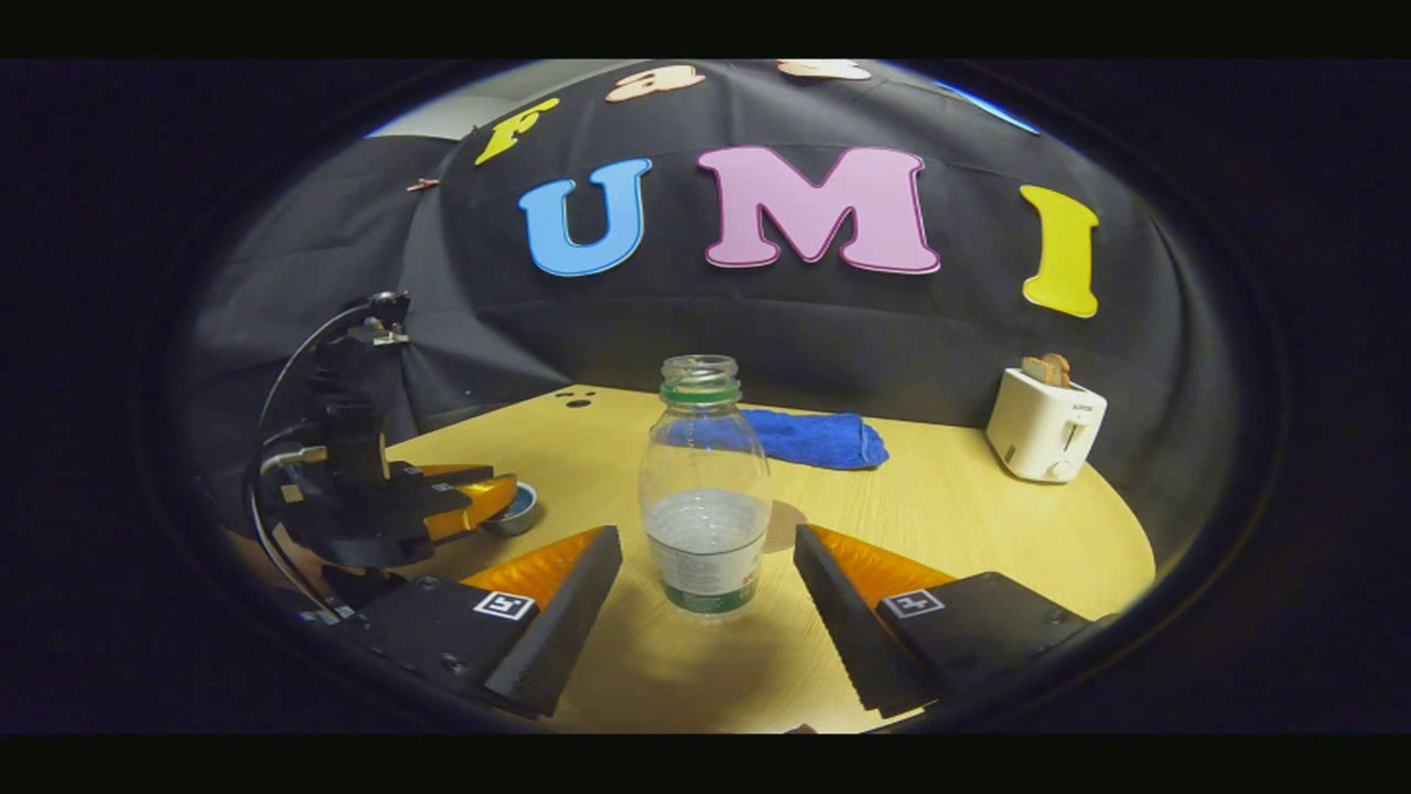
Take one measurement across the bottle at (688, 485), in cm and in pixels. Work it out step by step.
Physical span ≈ 6.5 cm
Endpoints: (638, 485), (769, 485)
Span in the image = 769 − 638 = 131 px
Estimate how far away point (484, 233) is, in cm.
47.4
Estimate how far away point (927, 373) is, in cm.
50.0
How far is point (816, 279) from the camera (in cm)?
48.1
